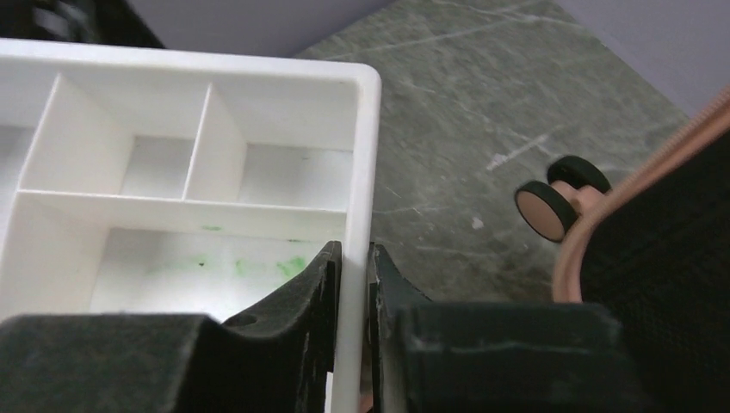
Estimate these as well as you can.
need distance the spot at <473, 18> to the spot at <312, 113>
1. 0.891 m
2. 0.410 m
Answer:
2. 0.410 m
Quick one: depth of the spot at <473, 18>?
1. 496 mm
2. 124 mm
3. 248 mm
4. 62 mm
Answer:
1. 496 mm
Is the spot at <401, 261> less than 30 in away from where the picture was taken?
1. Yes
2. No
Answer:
1. Yes
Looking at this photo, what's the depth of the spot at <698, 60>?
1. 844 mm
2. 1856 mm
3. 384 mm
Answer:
3. 384 mm
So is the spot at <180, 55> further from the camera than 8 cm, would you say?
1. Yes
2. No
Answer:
1. Yes
